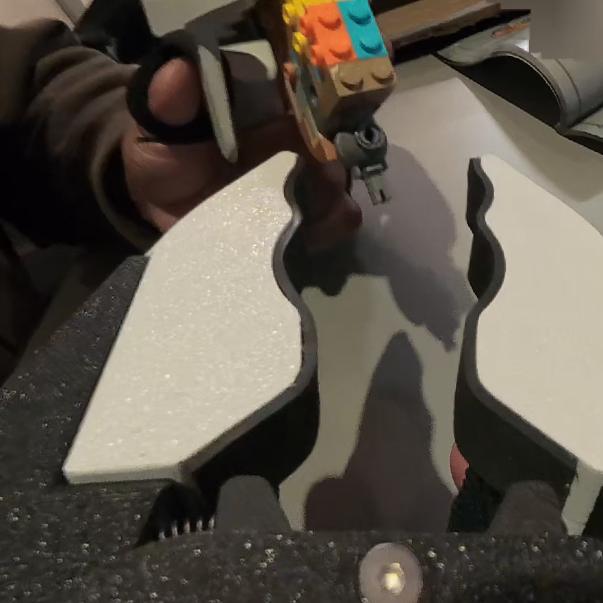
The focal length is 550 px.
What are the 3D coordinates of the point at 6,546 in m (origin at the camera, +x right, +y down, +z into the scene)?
(-0.028, 0.023, 0.067)

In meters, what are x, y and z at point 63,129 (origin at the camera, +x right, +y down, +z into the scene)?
(-0.148, -0.116, 0.368)

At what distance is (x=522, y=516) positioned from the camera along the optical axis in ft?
0.199

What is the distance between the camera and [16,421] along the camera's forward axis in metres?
0.077

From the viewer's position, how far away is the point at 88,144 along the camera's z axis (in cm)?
35.7

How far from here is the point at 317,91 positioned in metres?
0.128

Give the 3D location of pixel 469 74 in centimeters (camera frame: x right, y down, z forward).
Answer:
(11.1, -15.0, 32.6)

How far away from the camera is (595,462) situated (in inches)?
2.51

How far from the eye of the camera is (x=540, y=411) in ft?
0.228

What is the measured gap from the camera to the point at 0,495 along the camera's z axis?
0.232ft

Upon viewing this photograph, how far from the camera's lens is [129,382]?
0.080 m

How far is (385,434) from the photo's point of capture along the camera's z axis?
203mm
